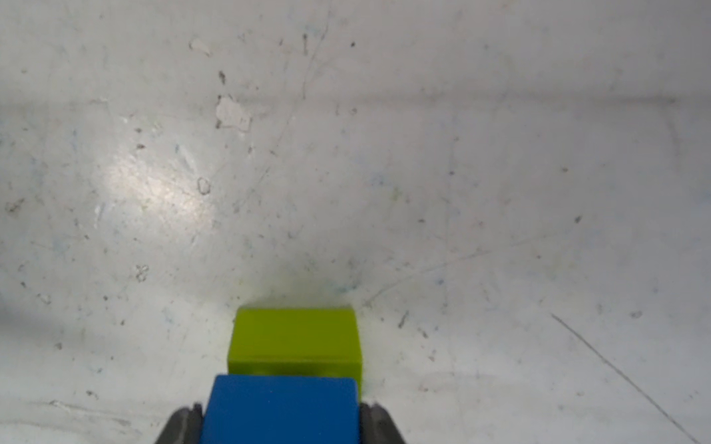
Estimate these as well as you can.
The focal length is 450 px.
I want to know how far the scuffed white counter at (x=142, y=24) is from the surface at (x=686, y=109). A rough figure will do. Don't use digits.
Five inches
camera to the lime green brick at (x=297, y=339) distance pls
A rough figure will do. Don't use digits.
Four inches
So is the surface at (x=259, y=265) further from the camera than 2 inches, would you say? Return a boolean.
True
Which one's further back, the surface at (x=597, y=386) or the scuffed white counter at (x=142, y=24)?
The surface at (x=597, y=386)
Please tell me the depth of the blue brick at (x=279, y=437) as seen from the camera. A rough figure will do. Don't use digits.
Three inches
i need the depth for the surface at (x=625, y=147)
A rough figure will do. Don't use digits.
Four inches
